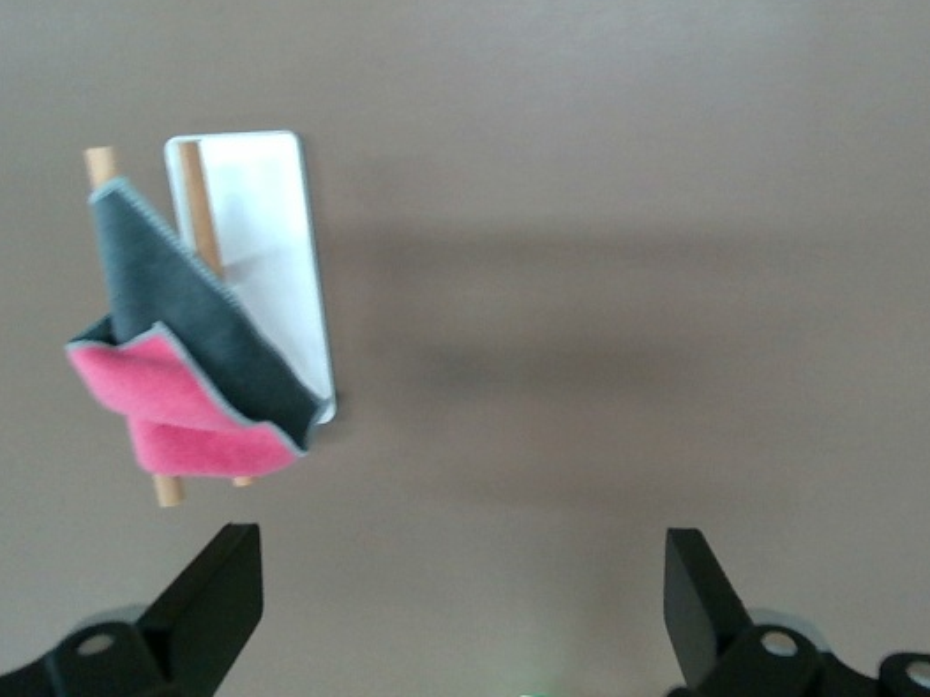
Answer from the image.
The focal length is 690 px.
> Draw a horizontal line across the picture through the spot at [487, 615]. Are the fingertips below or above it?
above
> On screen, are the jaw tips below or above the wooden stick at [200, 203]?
below
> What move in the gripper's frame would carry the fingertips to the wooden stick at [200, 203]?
left: 18.5 cm, up: 8.7 cm and forward: 27.3 cm
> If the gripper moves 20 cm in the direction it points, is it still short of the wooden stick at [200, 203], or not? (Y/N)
Y
